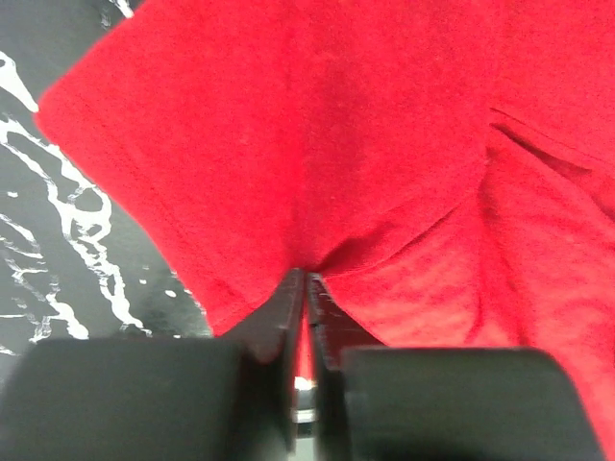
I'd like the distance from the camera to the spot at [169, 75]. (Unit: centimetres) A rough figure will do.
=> 14
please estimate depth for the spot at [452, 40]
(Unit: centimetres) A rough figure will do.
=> 11
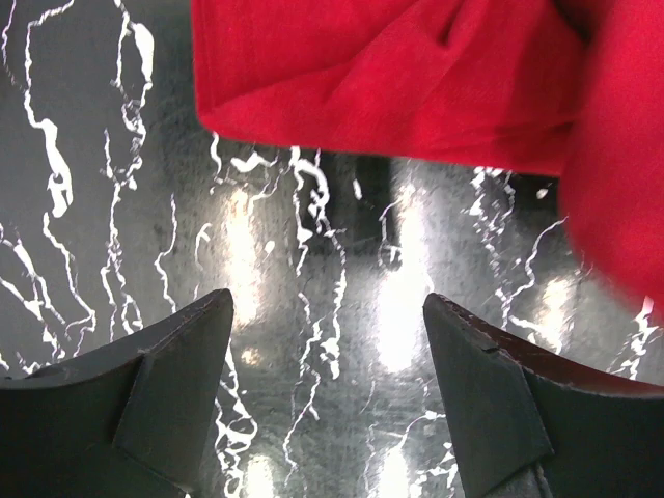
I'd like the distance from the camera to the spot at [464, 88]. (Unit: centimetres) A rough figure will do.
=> 19
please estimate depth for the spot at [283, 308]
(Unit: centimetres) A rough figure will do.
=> 24
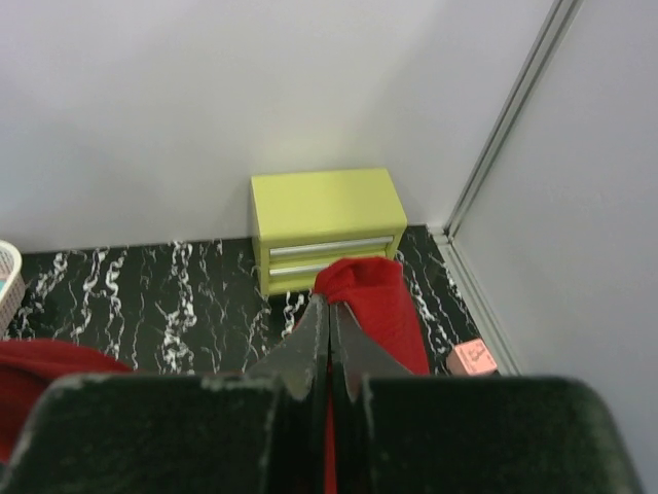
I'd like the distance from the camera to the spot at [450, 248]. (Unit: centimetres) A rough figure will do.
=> 101
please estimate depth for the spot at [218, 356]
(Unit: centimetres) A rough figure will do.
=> 73
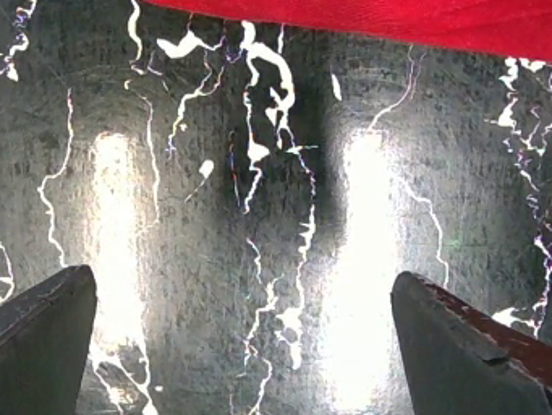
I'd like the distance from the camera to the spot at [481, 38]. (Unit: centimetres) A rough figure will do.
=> 24
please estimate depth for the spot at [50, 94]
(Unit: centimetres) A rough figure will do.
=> 24
